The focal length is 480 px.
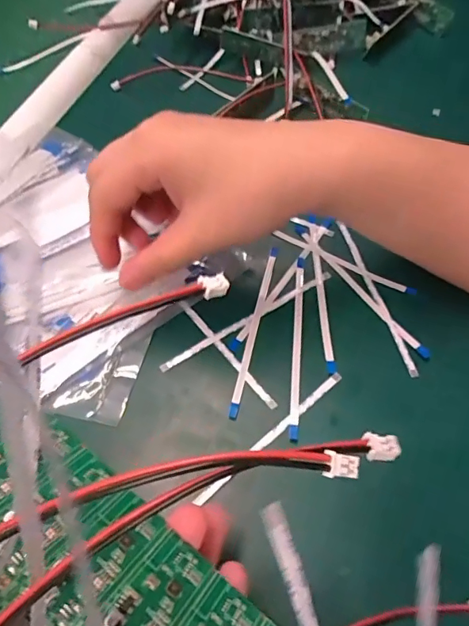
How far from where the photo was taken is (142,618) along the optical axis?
0.15 meters

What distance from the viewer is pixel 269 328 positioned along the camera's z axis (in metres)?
0.28

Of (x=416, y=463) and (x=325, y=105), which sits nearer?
(x=416, y=463)

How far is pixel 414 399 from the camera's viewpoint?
0.26 m

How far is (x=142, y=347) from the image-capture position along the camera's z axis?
0.27 m

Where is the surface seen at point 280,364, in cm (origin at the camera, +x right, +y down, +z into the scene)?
(2.6, 2.9, 27.1)

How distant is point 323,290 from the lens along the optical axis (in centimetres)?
29.6

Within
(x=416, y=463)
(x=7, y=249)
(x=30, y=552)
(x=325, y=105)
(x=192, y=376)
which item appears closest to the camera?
(x=30, y=552)

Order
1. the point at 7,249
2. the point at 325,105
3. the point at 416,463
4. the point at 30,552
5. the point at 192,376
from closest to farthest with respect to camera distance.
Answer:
the point at 30,552, the point at 416,463, the point at 192,376, the point at 7,249, the point at 325,105

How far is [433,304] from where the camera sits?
0.939ft

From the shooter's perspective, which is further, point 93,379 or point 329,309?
point 329,309

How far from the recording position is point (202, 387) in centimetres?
26.3

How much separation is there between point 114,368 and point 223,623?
144mm

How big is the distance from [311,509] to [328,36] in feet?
1.25

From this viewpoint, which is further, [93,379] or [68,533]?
[93,379]

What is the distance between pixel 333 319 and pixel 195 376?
8.9 cm

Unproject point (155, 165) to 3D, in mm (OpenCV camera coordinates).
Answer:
(-34, -63, 208)

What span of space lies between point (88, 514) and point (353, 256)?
8.53 inches

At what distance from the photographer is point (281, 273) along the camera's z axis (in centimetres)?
30.6

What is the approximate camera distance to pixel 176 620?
15.4 centimetres

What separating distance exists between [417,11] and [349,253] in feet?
0.99

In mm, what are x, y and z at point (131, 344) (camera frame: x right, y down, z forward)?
(-59, 18, 275)

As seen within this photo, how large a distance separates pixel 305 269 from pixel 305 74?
178mm
